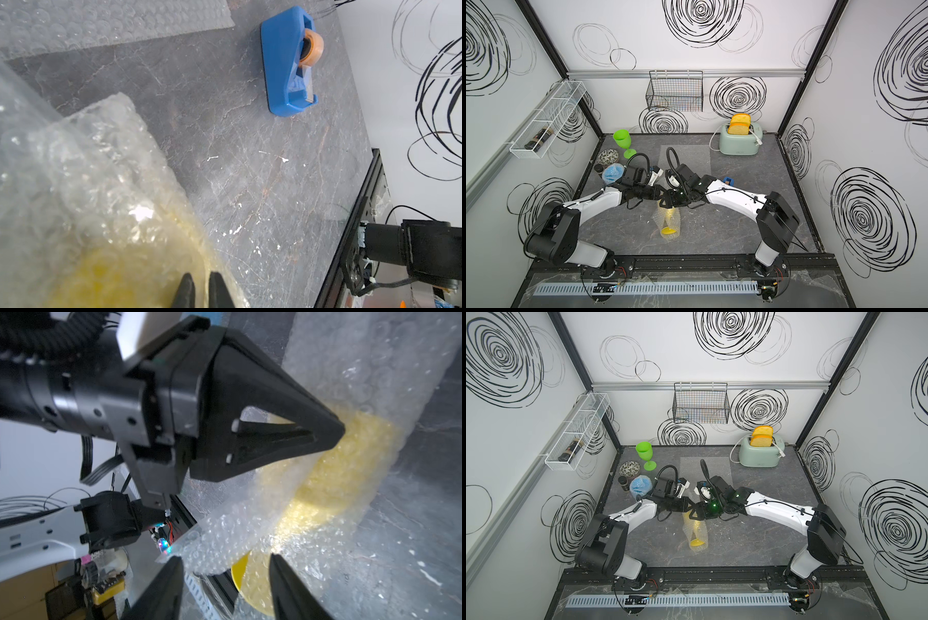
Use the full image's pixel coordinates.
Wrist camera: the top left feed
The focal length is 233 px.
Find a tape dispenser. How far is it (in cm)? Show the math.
Location: (285, 59)
Edge pixels: (263, 64), (319, 58)
Apparent size = sqrt((319 - 263)^2 + (64 - 58)^2) = 56 px
True size ≈ 6.7 cm
Distance from the camera = focal length * true size / apparent size = 233 * 6.7 / 56 = 27.9 cm
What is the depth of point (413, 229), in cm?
36.1
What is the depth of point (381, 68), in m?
0.566
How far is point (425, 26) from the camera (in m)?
0.497
